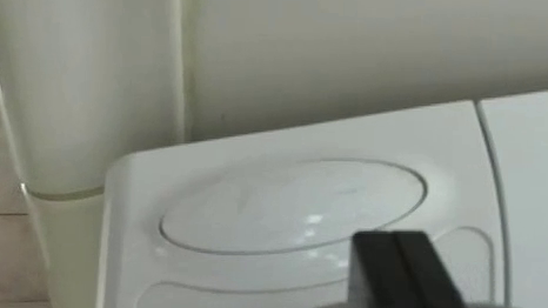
Length of the large oval button (longest side), in centimetres? No need to be exact. Just the number.
6
please estimate depth for the large oval button
Give it in centimetres. No need to be exact. Just the number.
21
